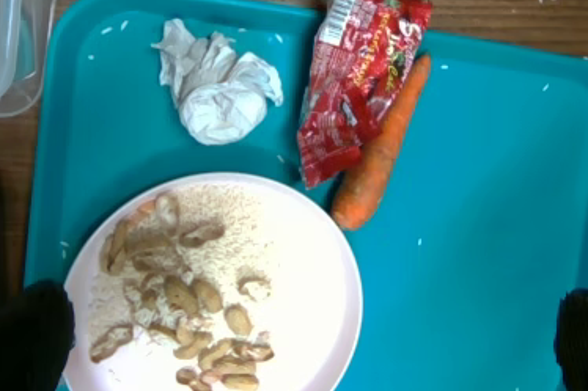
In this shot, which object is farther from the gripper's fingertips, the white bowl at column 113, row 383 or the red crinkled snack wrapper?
white bowl
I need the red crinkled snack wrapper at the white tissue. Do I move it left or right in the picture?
left
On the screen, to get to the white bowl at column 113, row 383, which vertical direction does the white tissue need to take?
down
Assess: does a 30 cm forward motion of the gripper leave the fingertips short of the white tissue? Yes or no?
no
